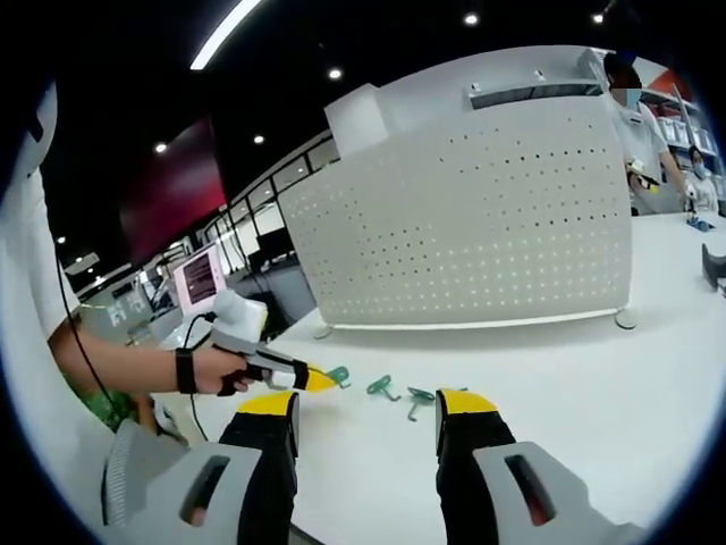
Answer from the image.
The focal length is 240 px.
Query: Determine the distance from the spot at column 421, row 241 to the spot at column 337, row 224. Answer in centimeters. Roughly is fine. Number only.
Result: 18
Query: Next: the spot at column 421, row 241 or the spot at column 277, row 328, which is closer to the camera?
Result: spot at column 421, row 241
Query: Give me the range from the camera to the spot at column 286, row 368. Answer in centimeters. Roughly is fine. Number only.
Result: 29
